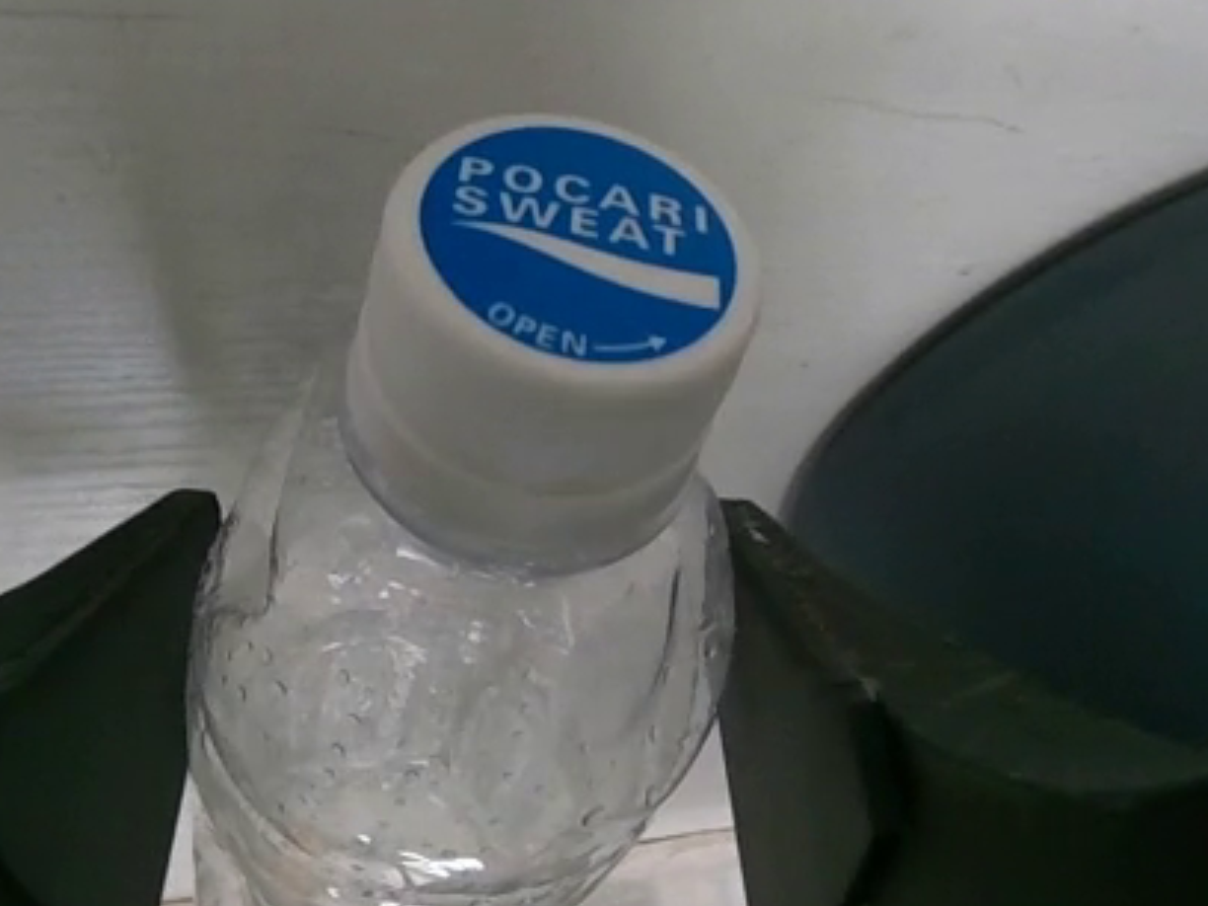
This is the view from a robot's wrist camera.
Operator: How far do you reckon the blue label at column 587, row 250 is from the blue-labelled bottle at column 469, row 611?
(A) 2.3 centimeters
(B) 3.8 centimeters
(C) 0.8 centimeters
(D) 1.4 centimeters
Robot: B
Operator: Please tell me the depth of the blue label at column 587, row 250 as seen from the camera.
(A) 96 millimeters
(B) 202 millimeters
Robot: A
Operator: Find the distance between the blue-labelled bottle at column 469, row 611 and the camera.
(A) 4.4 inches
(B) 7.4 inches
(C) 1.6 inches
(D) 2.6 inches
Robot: A
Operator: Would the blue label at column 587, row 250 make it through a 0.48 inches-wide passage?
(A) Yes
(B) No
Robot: B
